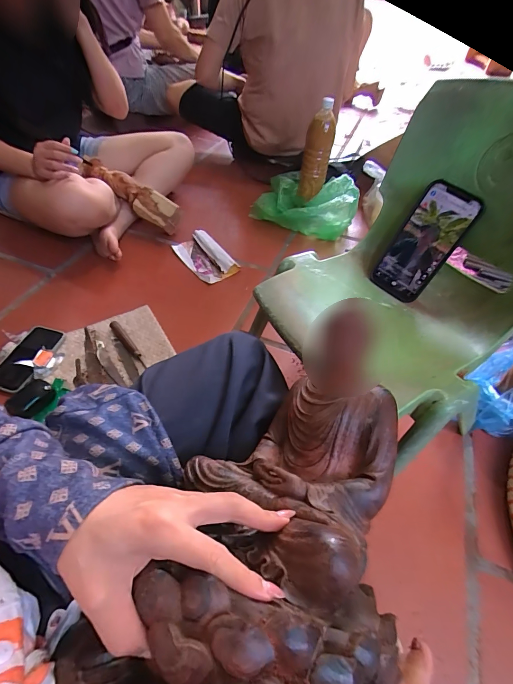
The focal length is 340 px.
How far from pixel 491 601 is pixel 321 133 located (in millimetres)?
1044

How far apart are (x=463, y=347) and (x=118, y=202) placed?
93.5 cm

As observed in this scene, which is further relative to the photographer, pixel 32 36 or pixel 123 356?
pixel 32 36

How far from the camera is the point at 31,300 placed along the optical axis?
804 millimetres

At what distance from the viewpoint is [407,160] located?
49.5 centimetres

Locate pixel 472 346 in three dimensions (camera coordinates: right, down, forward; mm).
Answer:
(282, 5, 441)

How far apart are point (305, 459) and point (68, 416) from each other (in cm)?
24.0

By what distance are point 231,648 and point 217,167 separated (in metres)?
1.365

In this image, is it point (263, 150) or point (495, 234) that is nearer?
point (495, 234)

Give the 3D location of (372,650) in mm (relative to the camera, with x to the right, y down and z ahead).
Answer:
(71, 188, 206)

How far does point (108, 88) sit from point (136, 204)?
0.998 feet

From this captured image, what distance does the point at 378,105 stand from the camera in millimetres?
1771

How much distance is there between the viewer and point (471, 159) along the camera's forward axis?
43.3 cm

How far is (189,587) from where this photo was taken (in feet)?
0.651

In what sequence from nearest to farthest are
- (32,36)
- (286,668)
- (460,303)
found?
(286,668) < (460,303) < (32,36)

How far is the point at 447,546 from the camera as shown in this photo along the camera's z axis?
51.3 cm

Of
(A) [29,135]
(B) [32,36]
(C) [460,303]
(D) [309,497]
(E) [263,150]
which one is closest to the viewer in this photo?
(D) [309,497]

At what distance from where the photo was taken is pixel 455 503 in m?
0.550

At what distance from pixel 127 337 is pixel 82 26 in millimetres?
714

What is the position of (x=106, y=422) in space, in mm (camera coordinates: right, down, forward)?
(-152, 82, 341)

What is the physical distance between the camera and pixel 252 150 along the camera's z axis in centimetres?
121.1

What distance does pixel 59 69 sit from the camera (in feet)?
2.844

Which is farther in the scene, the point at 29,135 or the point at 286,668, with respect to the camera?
the point at 29,135
